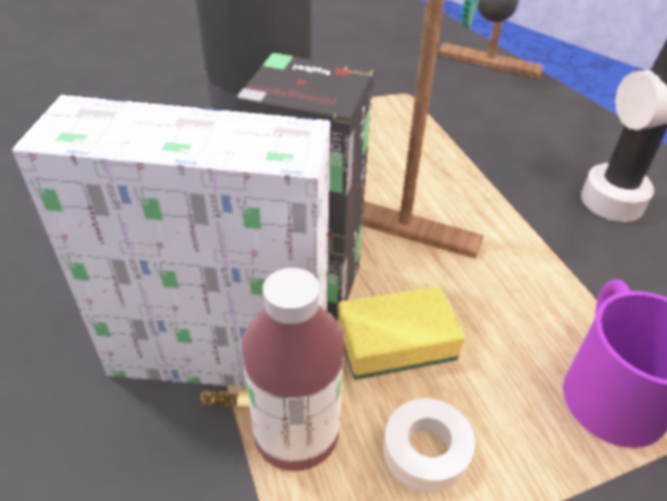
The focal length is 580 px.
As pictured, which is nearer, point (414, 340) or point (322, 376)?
point (322, 376)

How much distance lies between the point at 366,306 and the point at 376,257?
0.10 metres

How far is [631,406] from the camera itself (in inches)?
15.19

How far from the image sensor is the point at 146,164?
32.1 centimetres

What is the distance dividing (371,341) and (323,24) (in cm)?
69.1

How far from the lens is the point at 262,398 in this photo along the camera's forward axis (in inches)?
13.85

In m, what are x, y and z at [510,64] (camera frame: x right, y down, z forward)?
(0.269, -0.281, 0.872)

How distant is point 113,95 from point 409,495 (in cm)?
62.4

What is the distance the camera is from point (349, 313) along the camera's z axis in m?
0.47

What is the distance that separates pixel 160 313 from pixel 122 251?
0.06 meters

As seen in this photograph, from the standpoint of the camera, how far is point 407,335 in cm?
45.3

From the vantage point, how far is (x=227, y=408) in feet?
1.44

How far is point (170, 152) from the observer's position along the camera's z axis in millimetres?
326

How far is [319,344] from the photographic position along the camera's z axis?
33.3 centimetres

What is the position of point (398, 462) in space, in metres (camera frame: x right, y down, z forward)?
(0.044, 0.144, 0.387)

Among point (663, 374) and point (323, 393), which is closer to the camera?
point (323, 393)
